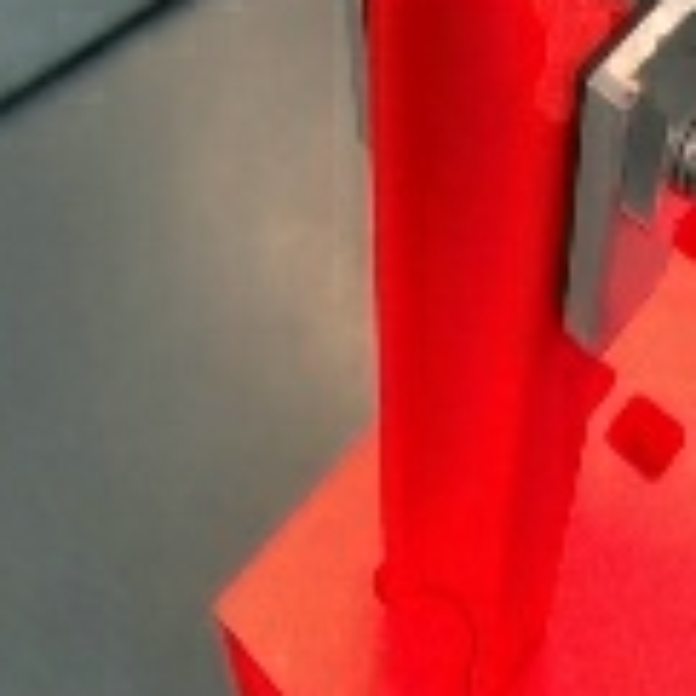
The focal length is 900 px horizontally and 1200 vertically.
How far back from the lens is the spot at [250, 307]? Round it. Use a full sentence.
Measured from the camera, the spot at [250, 307] is 35 cm away.

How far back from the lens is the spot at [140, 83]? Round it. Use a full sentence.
Measured from the camera, the spot at [140, 83] is 43 cm away.

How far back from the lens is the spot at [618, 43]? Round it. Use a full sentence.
Measured from the camera, the spot at [618, 43] is 11 cm away.

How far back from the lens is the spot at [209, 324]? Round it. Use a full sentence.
Measured from the camera, the spot at [209, 324] is 35 cm away.

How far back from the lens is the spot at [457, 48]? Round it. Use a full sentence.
Measured from the camera, the spot at [457, 48] is 13 cm away.

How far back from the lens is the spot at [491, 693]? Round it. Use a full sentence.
Measured from the camera, the spot at [491, 693] is 21 cm away.

